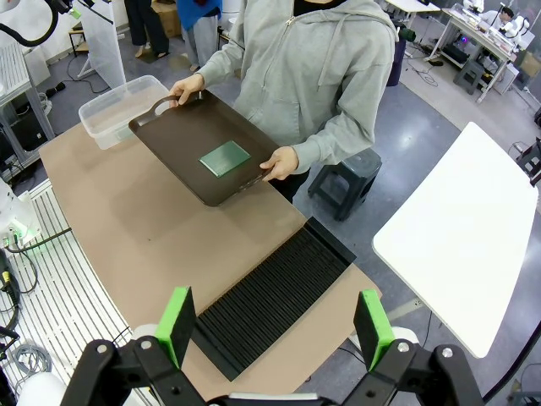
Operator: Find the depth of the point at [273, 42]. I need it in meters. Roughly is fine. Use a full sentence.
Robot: The point at [273, 42] sits 0.73m from the camera.
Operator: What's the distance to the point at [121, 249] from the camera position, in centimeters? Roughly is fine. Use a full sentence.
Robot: From where the picture was taken, the point at [121, 249] is about 80cm away.
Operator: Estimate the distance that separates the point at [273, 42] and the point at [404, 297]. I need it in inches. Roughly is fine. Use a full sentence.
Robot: The distance from the point at [273, 42] to the point at [404, 297] is 66in.
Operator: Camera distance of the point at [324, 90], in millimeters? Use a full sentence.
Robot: Seen from the camera, the point at [324, 90] lies at a depth of 767mm.
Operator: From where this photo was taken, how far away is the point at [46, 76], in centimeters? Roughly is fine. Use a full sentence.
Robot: The estimated depth of the point at [46, 76] from the camera is 227cm.
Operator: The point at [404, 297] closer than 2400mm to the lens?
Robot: Yes.
